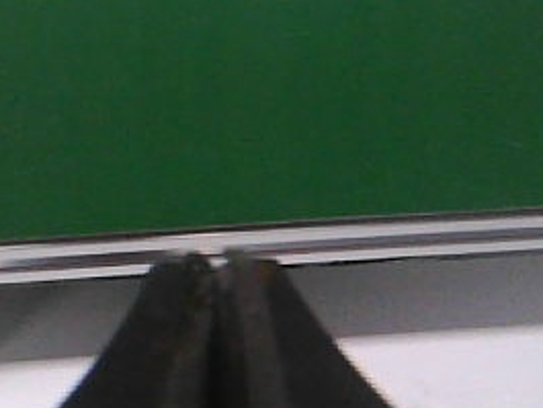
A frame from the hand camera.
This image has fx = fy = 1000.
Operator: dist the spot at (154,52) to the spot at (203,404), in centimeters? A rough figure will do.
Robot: About 30 centimeters.
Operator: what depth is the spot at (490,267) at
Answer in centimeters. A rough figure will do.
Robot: About 42 centimeters.
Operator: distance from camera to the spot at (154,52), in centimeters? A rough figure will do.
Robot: About 38 centimeters.
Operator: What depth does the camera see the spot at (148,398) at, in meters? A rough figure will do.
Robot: About 0.09 meters.
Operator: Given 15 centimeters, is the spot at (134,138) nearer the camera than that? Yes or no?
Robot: No.
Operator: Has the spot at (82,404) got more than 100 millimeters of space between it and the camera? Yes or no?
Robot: No.
